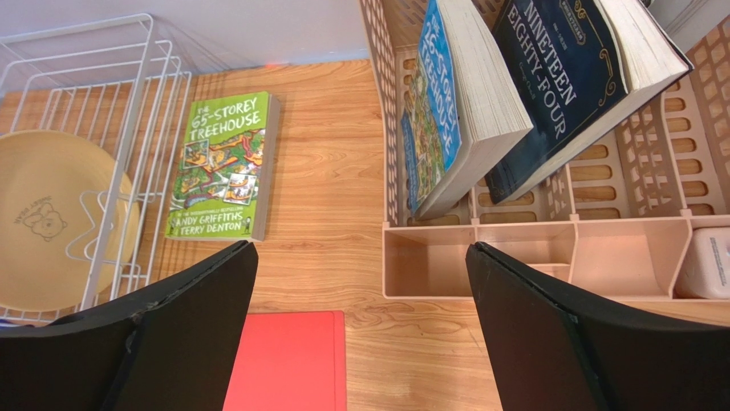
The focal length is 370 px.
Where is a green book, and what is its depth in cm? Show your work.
Position in the image: (219, 201)
Opposite edges: (214, 239), (232, 96)
Size in the image = sqrt((232 - 214)^2 + (239 - 96)^2) = 144 px
True size ≈ 19.7 cm
Distance = focal length * true size / size in the image = 370 * 19.7 / 144 = 50.6 cm
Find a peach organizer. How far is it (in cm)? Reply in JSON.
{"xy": [599, 227], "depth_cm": 31.4}
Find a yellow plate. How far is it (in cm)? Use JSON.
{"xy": [54, 164], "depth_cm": 46.3}
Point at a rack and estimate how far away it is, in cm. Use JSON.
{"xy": [100, 89], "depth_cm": 61.2}
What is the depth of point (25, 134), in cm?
44.7
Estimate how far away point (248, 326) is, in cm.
43.2
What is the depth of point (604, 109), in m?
0.223
